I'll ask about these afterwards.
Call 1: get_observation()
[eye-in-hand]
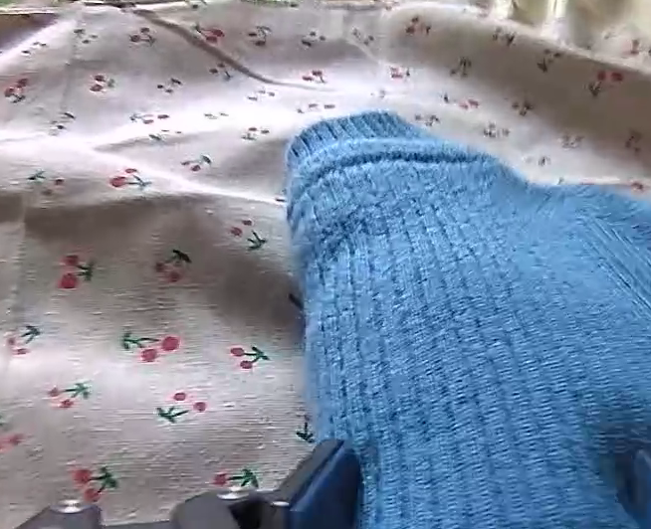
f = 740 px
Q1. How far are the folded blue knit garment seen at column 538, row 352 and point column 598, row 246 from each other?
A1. 7.0 centimetres

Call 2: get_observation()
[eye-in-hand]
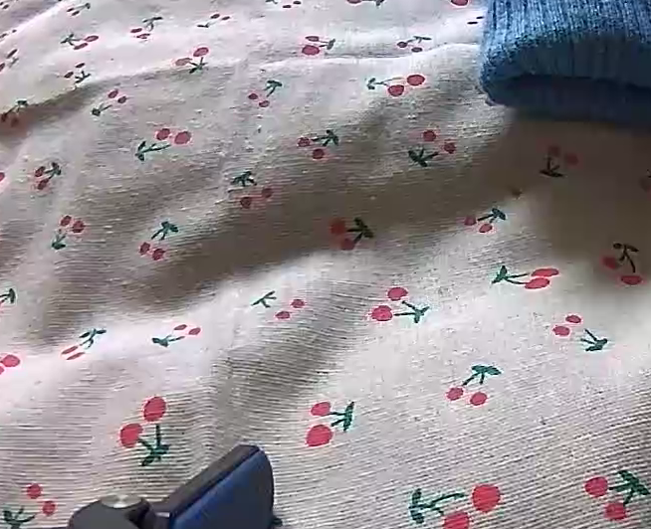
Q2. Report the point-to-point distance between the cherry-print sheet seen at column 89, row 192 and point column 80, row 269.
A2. 2.8 centimetres

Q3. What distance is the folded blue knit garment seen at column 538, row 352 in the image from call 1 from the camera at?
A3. 17.5 centimetres

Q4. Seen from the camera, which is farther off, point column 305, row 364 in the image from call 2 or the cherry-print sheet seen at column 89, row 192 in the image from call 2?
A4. The cherry-print sheet seen at column 89, row 192 in the image from call 2

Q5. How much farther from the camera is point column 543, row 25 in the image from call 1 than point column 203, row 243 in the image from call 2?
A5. 22.3 centimetres

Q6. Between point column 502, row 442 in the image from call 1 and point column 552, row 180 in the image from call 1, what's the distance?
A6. 20.3 centimetres

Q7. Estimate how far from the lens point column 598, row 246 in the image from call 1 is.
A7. 22.8 centimetres

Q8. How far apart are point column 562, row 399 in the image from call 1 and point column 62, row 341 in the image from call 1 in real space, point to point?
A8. 16.0 centimetres

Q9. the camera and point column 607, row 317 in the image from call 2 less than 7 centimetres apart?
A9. No

